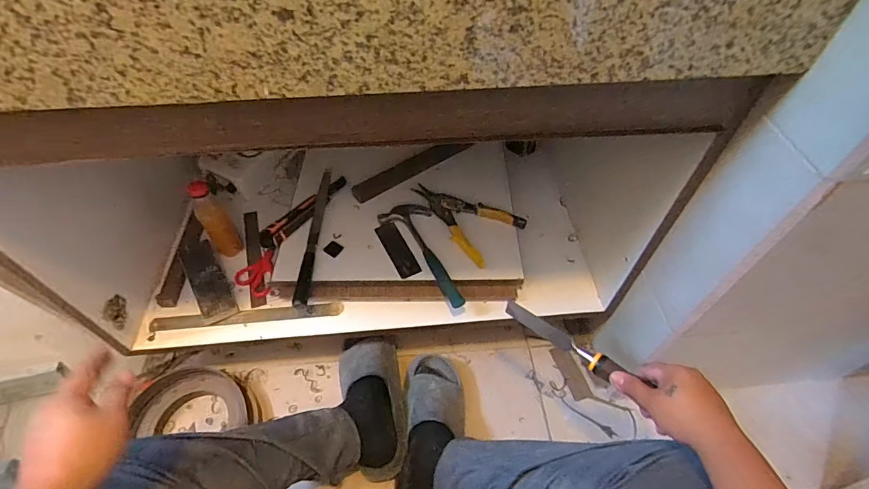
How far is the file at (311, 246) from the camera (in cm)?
83.4
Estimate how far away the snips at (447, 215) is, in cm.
86.7
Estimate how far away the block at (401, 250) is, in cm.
82.8
